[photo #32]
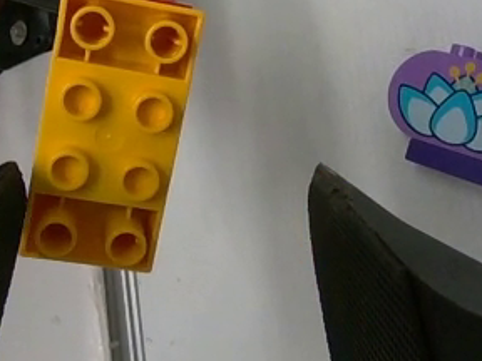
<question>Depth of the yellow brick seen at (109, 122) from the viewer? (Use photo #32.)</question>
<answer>143 millimeters.</answer>
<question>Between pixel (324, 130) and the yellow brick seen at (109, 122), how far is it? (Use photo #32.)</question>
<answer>214 millimeters.</answer>
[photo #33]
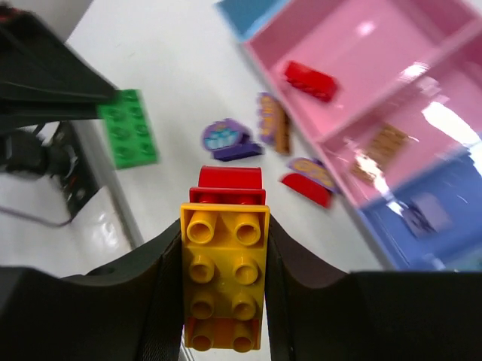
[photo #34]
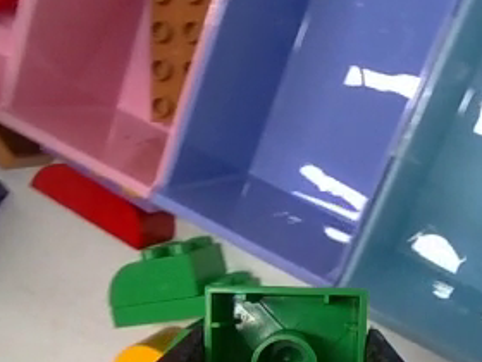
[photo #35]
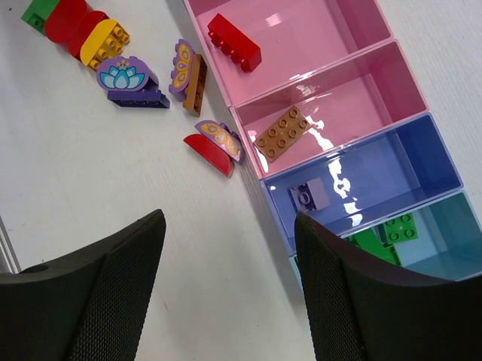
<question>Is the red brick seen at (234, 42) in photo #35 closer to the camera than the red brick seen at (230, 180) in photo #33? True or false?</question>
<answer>False.</answer>
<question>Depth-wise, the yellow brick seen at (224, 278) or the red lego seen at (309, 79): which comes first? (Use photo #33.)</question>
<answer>The yellow brick.</answer>
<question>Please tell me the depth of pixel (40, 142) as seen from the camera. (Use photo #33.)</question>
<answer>529 millimeters.</answer>
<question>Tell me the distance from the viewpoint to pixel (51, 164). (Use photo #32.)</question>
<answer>141 millimeters.</answer>
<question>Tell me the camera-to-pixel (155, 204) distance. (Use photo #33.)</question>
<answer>490 millimeters.</answer>
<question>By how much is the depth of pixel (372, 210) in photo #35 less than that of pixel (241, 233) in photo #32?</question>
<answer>68 millimeters.</answer>
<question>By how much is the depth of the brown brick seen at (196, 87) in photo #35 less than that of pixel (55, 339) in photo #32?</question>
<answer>142 millimeters.</answer>
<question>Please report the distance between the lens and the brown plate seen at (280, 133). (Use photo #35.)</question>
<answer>334 millimeters.</answer>
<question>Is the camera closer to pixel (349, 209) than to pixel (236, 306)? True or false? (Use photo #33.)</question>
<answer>False.</answer>
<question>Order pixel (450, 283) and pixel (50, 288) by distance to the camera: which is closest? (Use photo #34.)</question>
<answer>Pixel (450, 283).</answer>
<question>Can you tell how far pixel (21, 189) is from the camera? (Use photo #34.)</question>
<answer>372 millimeters.</answer>
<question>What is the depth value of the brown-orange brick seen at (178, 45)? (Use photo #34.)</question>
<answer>307 millimeters.</answer>
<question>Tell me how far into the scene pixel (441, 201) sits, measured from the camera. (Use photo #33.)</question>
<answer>293 millimeters.</answer>
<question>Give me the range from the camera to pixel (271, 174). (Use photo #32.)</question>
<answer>364 millimeters.</answer>
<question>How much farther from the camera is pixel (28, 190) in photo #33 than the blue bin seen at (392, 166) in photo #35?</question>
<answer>367 millimeters.</answer>
